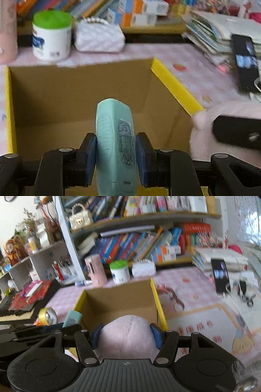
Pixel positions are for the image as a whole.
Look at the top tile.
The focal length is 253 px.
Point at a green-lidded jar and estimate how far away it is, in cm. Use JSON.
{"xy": [52, 36], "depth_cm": 53.9}
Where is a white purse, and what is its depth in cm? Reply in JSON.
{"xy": [99, 38], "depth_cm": 61.9}
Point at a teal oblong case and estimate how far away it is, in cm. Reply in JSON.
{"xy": [116, 149], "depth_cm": 13.0}
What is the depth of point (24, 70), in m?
0.341
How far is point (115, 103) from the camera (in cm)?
15.5
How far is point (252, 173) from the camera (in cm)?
7.8
